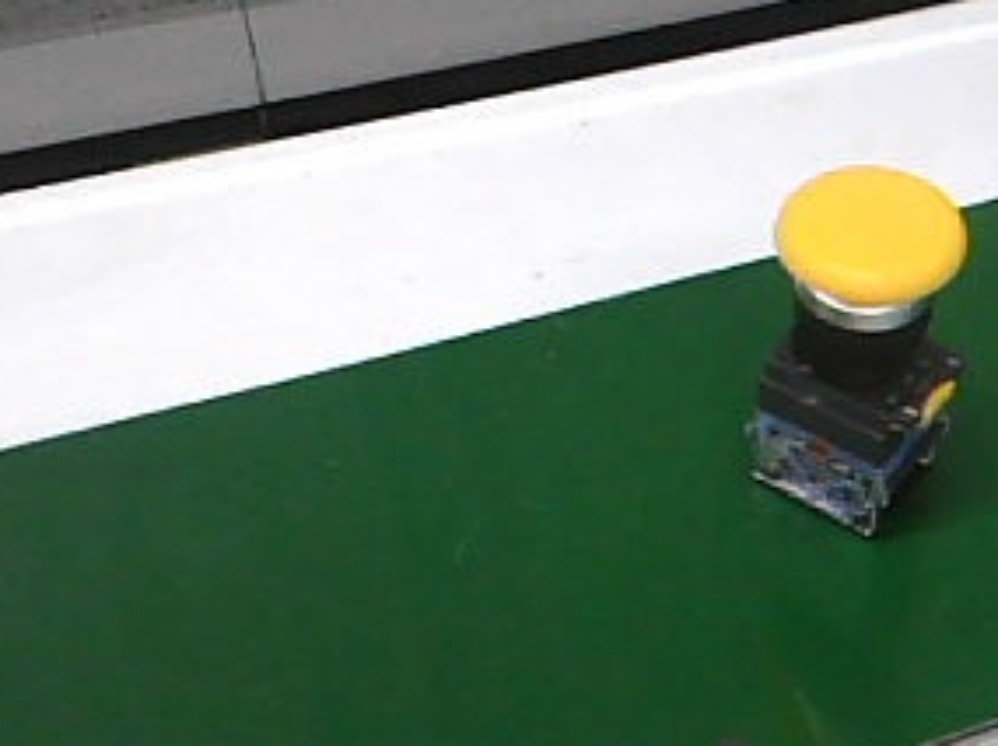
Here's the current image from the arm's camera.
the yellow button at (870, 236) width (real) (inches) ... 1.4
